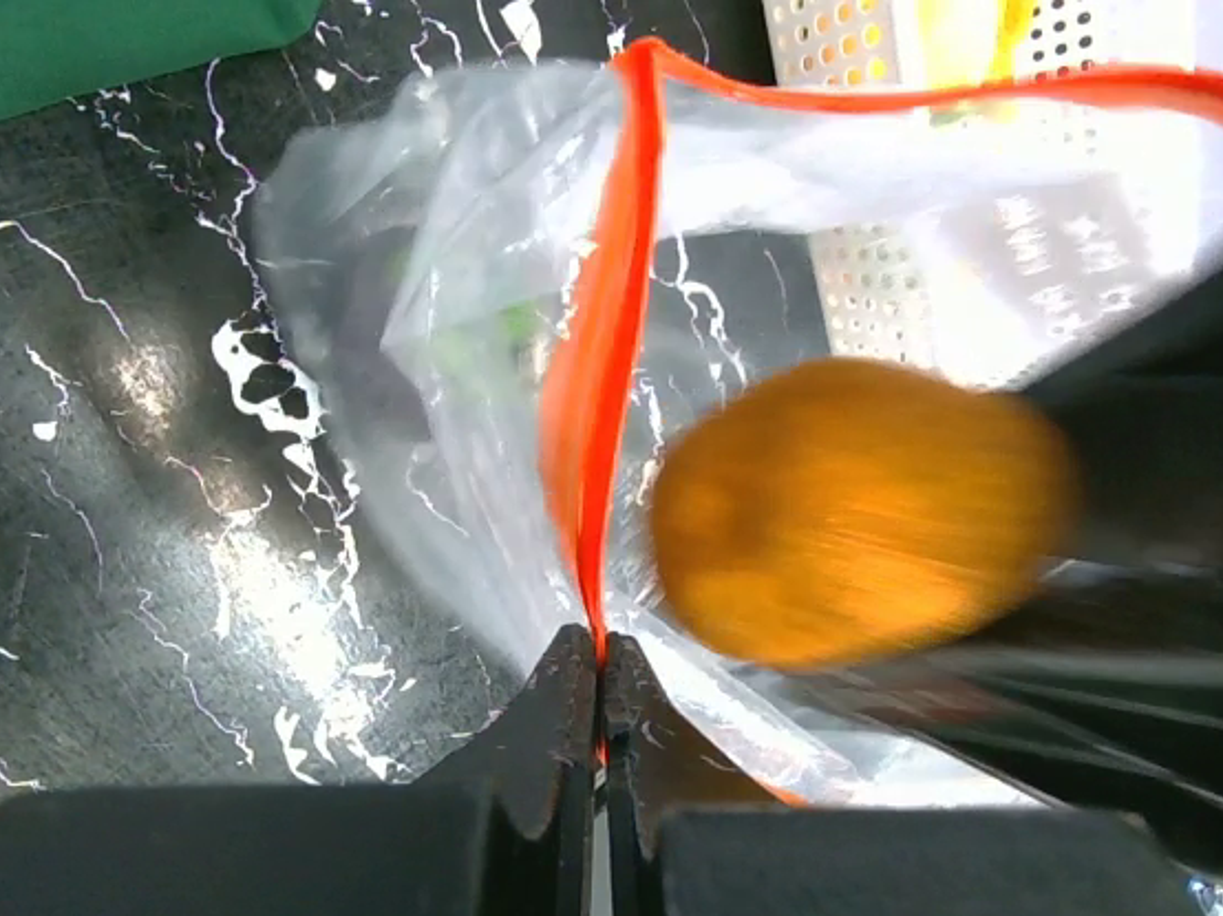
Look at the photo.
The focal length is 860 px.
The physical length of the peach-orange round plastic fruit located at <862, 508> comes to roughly 2 in.
